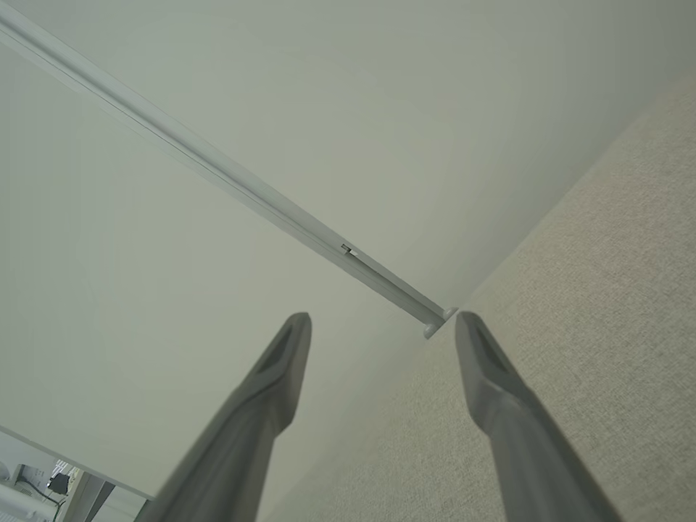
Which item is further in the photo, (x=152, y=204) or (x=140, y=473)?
(x=140, y=473)

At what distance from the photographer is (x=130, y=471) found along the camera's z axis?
1033 mm

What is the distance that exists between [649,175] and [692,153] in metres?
0.033

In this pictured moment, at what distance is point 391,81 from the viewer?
61.0 centimetres

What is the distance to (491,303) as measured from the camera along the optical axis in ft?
1.239

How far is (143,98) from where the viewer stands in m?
0.662

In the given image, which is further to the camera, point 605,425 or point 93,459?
point 93,459

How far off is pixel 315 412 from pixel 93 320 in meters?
0.563

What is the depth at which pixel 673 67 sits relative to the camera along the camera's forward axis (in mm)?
550

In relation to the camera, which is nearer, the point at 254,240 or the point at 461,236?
the point at 461,236

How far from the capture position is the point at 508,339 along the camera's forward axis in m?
0.304

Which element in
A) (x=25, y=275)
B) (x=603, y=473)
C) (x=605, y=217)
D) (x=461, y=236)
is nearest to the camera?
(x=603, y=473)

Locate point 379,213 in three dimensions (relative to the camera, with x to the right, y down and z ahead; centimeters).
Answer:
(6.0, -9.0, 69.3)

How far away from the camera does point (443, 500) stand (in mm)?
249

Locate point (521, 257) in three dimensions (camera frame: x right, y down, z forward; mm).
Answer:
(194, -5, 389)

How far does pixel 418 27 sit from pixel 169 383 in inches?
36.72

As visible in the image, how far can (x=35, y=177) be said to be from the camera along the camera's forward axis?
2.429 feet

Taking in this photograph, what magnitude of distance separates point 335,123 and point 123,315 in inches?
25.14

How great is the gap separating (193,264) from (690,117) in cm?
80.5

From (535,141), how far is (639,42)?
209mm

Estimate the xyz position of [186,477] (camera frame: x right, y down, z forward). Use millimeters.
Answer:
(-27, 36, 58)

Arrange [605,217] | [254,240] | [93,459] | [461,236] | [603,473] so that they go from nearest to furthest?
1. [603,473]
2. [605,217]
3. [461,236]
4. [254,240]
5. [93,459]

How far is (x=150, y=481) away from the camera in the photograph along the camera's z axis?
1037 mm
